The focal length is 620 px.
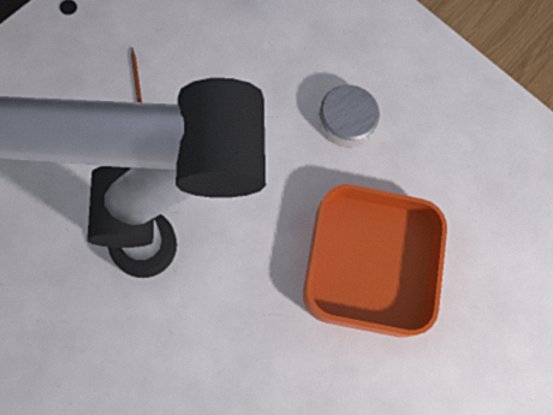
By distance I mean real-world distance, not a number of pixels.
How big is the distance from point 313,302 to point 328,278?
0.06 meters

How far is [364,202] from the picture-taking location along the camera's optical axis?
869 millimetres

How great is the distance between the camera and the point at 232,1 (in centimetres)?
93.8

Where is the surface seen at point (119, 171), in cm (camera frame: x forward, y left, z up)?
(61.7, 15.5, 3.6)

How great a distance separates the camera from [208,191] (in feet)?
1.54

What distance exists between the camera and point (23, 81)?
87.6 cm

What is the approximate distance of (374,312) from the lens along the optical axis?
2.725 ft

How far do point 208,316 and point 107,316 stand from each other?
12.8cm

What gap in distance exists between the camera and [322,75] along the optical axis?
36.16 inches

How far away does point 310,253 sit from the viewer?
825mm

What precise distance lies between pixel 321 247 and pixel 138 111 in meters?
0.44

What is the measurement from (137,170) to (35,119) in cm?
9.8

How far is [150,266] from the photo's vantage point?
31.08 inches

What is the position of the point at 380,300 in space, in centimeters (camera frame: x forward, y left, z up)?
(83.5, -13.8, -12.3)

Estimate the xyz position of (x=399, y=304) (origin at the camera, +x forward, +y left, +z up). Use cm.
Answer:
(83.6, -16.4, -12.9)

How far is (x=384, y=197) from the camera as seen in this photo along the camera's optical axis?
2.754 feet
